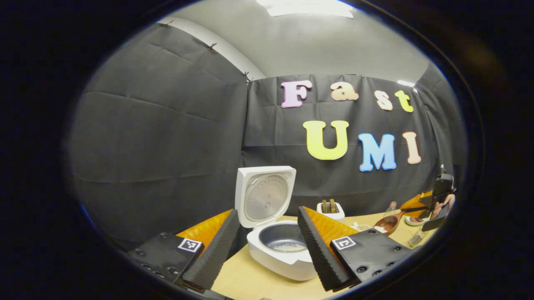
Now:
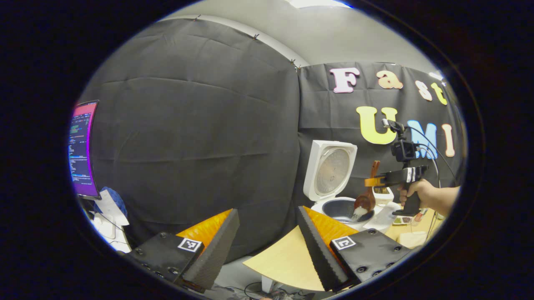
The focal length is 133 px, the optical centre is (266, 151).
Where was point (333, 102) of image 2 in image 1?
[279, 118]
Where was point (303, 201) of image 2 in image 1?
hidden
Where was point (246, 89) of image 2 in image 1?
[185, 105]
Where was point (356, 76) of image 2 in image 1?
[308, 89]
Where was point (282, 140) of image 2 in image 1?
[222, 159]
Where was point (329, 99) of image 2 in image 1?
[275, 115]
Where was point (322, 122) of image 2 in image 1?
[266, 139]
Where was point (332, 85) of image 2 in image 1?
[280, 99]
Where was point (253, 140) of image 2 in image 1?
[189, 161]
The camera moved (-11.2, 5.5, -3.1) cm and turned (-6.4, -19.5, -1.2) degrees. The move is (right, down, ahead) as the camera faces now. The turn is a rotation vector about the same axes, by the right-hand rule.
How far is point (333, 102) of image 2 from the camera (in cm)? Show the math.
In image 1: (279, 118)
Lens distortion: too large to triangulate
Depth: about 100.4 cm
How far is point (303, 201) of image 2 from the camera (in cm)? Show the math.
In image 1: hidden, so can't triangulate
Depth: about 112.5 cm
